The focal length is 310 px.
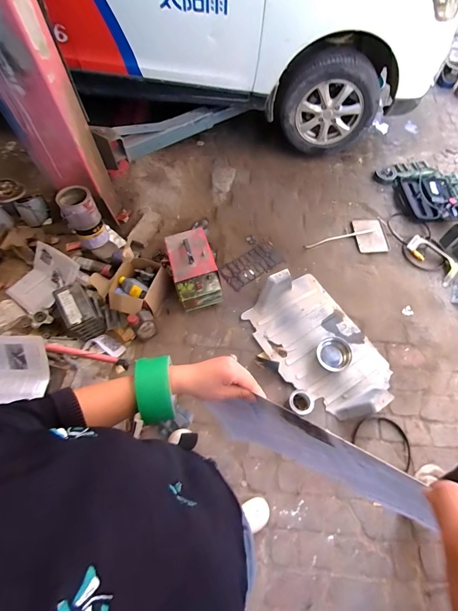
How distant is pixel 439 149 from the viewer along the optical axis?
2206mm

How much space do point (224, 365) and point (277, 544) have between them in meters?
1.153

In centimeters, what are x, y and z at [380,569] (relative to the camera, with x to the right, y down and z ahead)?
(58.0, 100.8, 119.6)

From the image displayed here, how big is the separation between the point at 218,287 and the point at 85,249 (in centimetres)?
82.2

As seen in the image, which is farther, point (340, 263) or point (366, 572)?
point (340, 263)

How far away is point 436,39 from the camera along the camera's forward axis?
5.039ft

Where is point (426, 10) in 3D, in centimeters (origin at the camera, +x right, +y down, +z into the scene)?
(93.5, -139.6, 144.0)

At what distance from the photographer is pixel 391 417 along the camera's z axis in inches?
56.27

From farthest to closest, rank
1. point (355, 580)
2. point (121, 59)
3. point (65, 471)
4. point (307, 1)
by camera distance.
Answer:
point (121, 59)
point (307, 1)
point (355, 580)
point (65, 471)

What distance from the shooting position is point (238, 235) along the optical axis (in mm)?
1920

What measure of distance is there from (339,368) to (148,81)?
6.285 ft

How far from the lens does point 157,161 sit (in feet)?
7.386

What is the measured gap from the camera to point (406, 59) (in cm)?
161.5

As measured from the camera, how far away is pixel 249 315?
166.3 centimetres

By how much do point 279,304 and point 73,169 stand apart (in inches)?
51.30

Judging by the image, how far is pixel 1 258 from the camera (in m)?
1.794

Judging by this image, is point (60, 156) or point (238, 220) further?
point (238, 220)

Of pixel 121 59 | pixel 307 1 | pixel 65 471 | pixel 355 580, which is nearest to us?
pixel 65 471

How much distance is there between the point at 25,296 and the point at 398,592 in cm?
212.4

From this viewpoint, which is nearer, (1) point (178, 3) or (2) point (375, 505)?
(2) point (375, 505)

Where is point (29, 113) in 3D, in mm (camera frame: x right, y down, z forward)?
(-901, -868, 1418)

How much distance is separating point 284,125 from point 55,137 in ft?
4.355

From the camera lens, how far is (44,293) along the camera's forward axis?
1.714m
